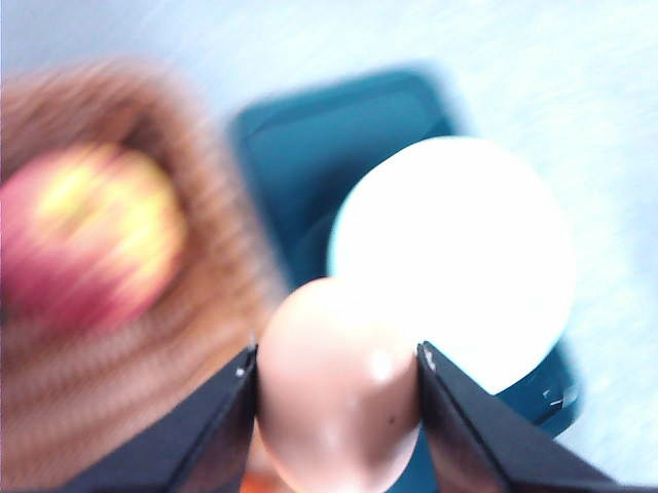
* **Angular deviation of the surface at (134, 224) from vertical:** 59 deg
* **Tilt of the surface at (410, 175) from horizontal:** 58 deg
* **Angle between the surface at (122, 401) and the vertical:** 90 deg
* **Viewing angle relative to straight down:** 22 deg
